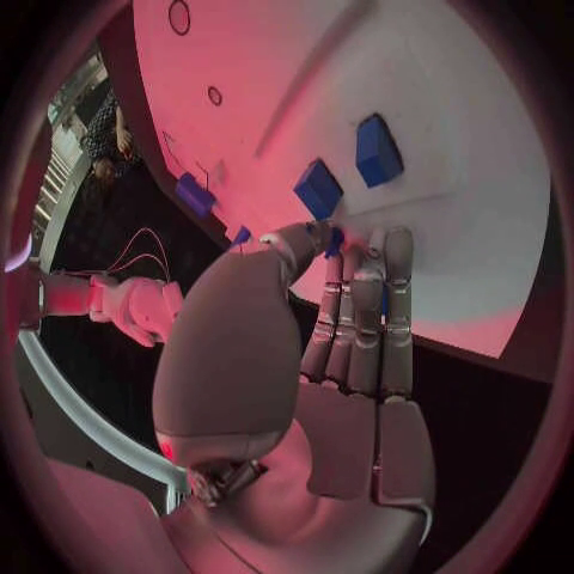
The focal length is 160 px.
| the point at (285,108) observed depth | 6.2 cm |
| the point at (175,289) distance from lens | 25.2 cm |
| sensor-to-point at (383,225) distance | 8.6 cm |
| distance camera to the point at (368,134) | 4.4 cm |
| farther item, the point at (261,175) vs the point at (170,318) | The point at (170,318) |
| range to the point at (223,156) | 12.5 cm |
| true distance the point at (285,108) to the point at (175,289) | 29.0 cm |
